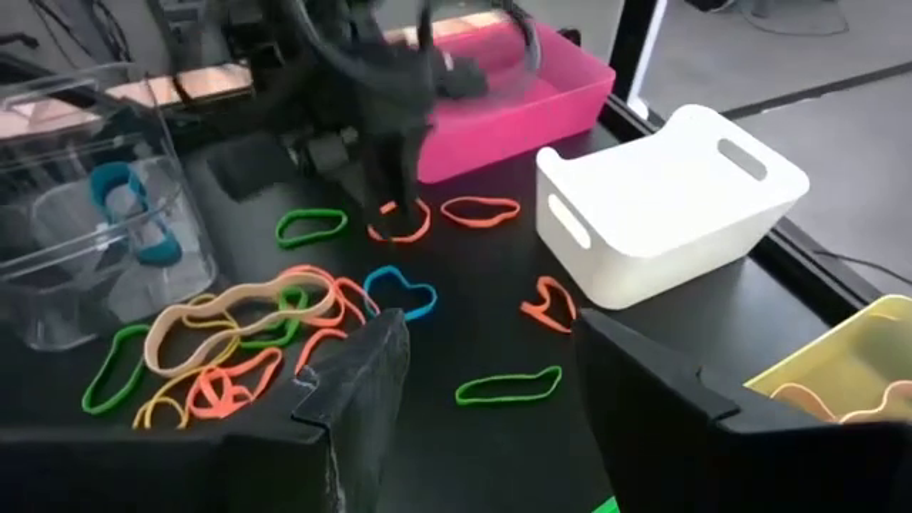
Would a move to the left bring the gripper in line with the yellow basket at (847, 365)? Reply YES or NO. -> NO
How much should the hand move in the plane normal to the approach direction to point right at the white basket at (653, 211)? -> 18.5cm to the right, then 6.6cm down
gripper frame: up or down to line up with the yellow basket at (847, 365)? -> down
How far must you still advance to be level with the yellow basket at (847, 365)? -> 19.7cm
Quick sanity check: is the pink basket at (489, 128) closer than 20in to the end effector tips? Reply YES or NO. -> YES
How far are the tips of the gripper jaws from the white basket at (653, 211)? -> 39.8cm
